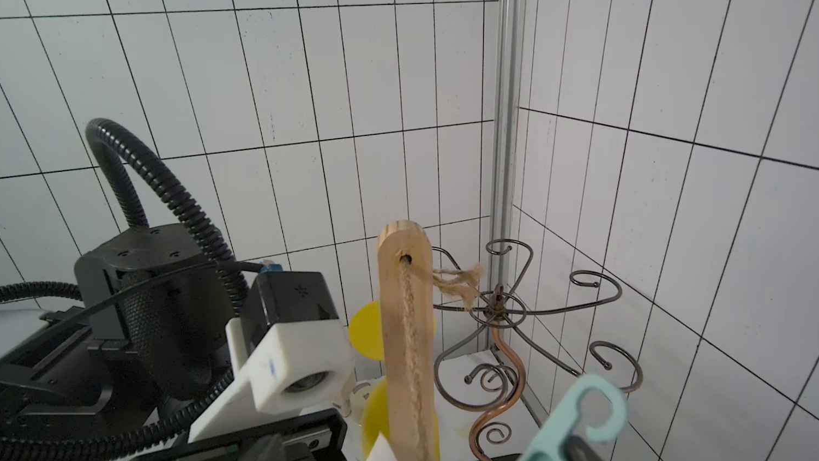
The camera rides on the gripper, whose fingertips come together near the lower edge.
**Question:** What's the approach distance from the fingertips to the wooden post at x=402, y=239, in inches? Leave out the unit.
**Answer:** 3.9

